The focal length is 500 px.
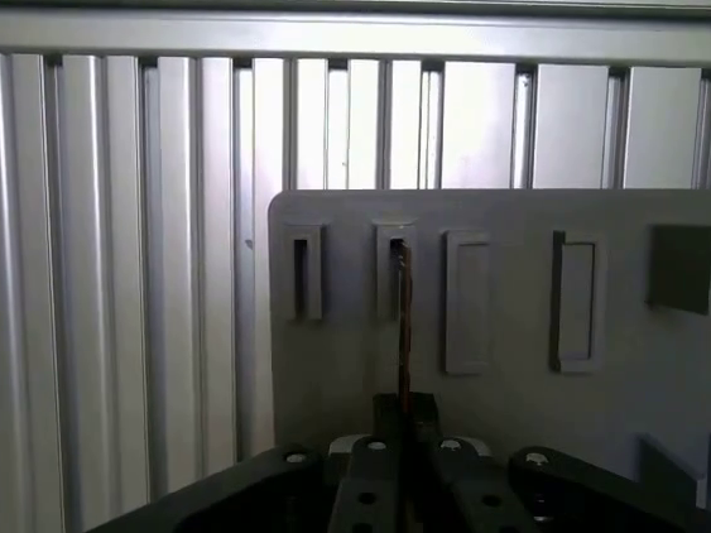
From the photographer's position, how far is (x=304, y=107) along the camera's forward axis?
210mm

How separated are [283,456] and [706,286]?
0.517ft

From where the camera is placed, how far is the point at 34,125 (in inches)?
8.36

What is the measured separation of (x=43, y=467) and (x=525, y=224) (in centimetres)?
23.9

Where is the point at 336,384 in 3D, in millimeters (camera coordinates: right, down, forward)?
(-8, 50, 211)

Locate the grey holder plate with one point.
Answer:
(514, 409)

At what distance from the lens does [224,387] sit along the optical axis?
0.725ft

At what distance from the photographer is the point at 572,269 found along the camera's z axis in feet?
0.66

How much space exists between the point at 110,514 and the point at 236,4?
232 millimetres

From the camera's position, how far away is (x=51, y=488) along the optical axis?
22.6 cm

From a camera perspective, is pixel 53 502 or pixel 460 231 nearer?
pixel 460 231

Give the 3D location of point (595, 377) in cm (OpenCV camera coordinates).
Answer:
(10.3, 4.7, 21.1)

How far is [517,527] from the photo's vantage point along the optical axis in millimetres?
82

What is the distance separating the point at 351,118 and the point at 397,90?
2.2 cm

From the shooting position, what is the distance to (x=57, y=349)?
0.22 metres

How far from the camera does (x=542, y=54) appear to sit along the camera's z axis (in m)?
0.21

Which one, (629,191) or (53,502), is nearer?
(629,191)
